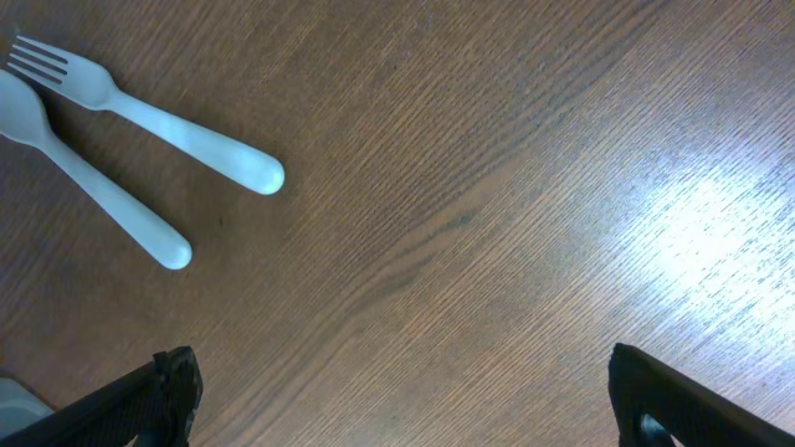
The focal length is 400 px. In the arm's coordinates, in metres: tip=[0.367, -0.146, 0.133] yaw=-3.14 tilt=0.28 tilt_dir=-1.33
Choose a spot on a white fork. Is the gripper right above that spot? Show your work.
White fork: at (246, 165)
Going straight down, the gripper lands at: (411, 244)
Error right in the picture ≈ -0.092 m
Error up in the picture ≈ 0.045 m
Picture right, in the arm's axes = (cos(yaw), sin(yaw)) = (cos(-3.14), sin(-3.14)) = (-1.000, -0.002)
Picture up, in the arm's axes = (-sin(yaw), cos(yaw)) = (0.002, -1.000)
Move = error right * picture right + error up * picture up = -0.092 * (-1.000, -0.002) + 0.045 * (0.002, -1.000) = (0.092, -0.045) m
Target = tip + move = (0.367, -0.146) + (0.092, -0.045) = (0.459, -0.191) m
Length of the move = sqrt(0.092^2 + (-0.045)^2) = 0.102 m
Lined up (within 0.02 m)? 0.102 >= 0.02, so no
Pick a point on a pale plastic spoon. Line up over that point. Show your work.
Pale plastic spoon: at (26, 129)
Going straight down, the gripper lands at: (411, 244)
Error right in the picture ≈ -0.221 m
Error up in the picture ≈ 0.065 m
Picture right, in the arm's axes = (cos(yaw), sin(yaw)) = (cos(-3.14), sin(-3.14)) = (-1.000, -0.002)
Picture up, in the arm's axes = (-sin(yaw), cos(yaw)) = (0.002, -1.000)
Move = error right * picture right + error up * picture up = -0.221 * (-1.000, -0.002) + 0.065 * (0.002, -1.000) = (0.221, -0.065) m
Target = tip + move = (0.367, -0.146) + (0.221, -0.065) = (0.588, -0.211) m
Length of the move = sqrt(0.221^2 + (-0.065)^2) = 0.230 m
Lined up to begin with (within 0.02 m)? 0.230 >= 0.02, so no
